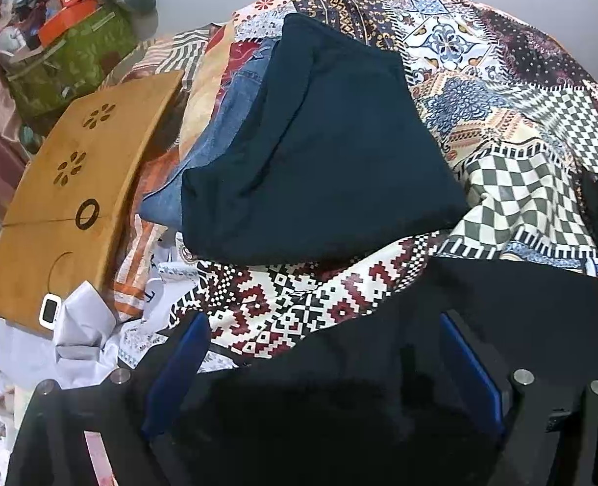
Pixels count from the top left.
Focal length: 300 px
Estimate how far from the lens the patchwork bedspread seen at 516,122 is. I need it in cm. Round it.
roughly 23 cm

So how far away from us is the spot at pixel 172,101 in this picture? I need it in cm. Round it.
roughly 47 cm

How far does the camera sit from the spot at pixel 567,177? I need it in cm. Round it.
roughly 21 cm

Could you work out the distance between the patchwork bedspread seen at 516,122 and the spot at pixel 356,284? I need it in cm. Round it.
roughly 24 cm

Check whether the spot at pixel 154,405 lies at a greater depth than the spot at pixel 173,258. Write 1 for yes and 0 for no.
0

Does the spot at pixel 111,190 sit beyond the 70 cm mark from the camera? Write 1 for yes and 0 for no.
0

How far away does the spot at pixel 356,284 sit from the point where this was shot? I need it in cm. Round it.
roughly 22 cm

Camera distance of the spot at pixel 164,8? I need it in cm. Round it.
roughly 98 cm

